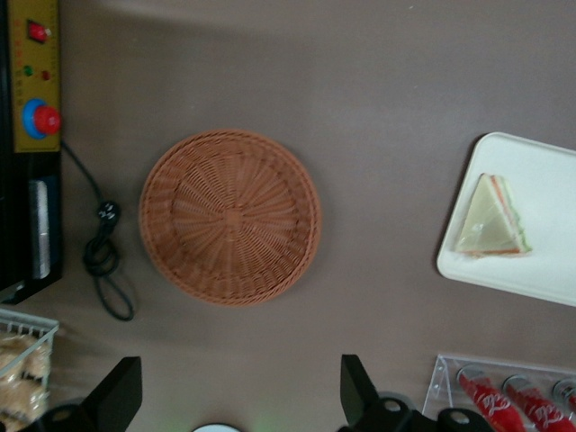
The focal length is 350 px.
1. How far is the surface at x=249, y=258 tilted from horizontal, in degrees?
About 5°
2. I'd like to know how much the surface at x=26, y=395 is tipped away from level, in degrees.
About 23°
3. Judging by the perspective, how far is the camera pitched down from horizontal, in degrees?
About 78°
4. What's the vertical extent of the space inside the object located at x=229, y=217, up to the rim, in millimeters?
About 44 millimeters
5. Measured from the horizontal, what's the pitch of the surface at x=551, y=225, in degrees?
About 0°
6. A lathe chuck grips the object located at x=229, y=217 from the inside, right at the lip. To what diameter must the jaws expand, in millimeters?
About 274 millimeters
